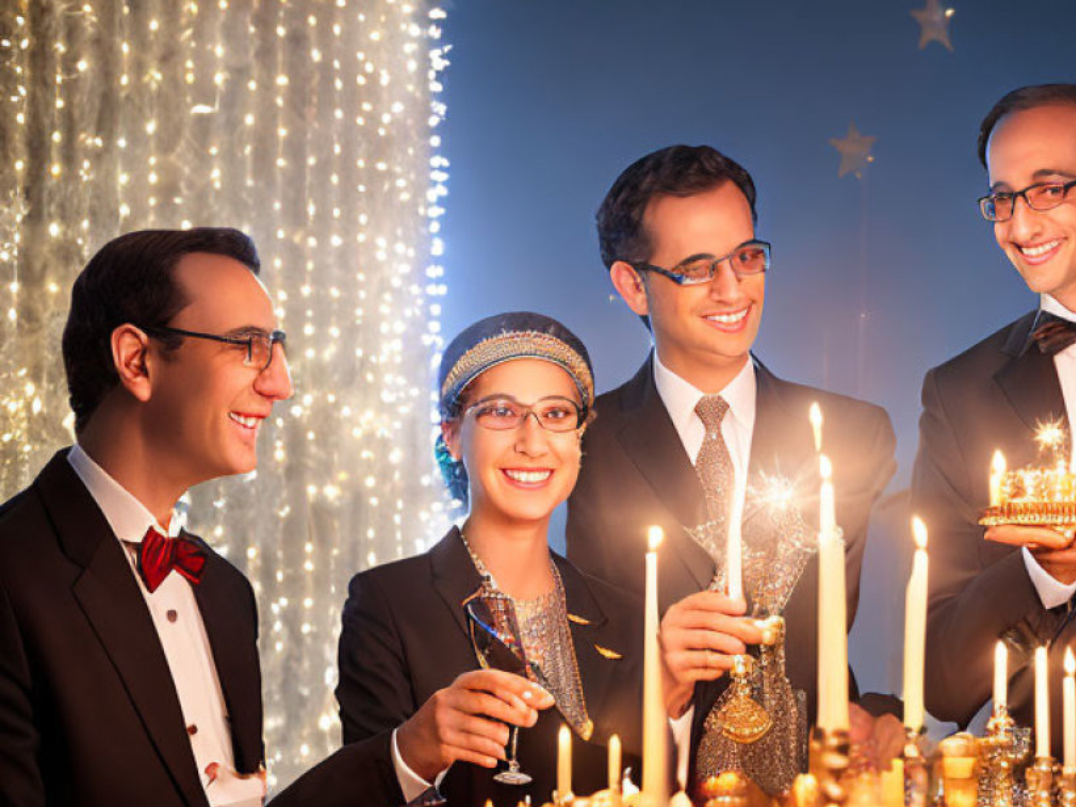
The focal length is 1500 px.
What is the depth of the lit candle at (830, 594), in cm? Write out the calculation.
Endpoints: (830, 461), (828, 733)
Physical size ~ 32.1 cm
Size in pixels = sqrt((830 - 828)**2 + (733 - 461)**2) = 272 px
Depth = focal length * physical size / size in pixels = 1500 * 32.1 / 272 = 177.0 cm
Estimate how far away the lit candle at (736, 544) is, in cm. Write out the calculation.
Endpoints: (736, 475), (732, 600)
Physical size ~ 19.0 cm
Size in pixels = sqrt((736 - 732)**2 + (600 - 475)**2) = 125 px
Depth = focal length * physical size / size in pixels = 1500 * 19.0 / 125 = 228.0 cm
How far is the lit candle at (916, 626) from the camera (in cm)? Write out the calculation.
Endpoints: (918, 516), (912, 733)
Physical size ~ 29.8 cm
Size in pixels = sqrt((918 - 912)**2 + (733 - 516)**2) = 217 px
Depth = focal length * physical size / size in pixels = 1500 * 29.8 / 217 = 206.0 cm
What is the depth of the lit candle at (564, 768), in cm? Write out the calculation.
Endpoints: (563, 725), (563, 801)
Physical size ~ 11.5 cm
Size in pixels = 801 - 725 = 76 px
Depth = focal length * physical size / size in pixels = 1500 * 11.5 / 76 = 227.0 cm
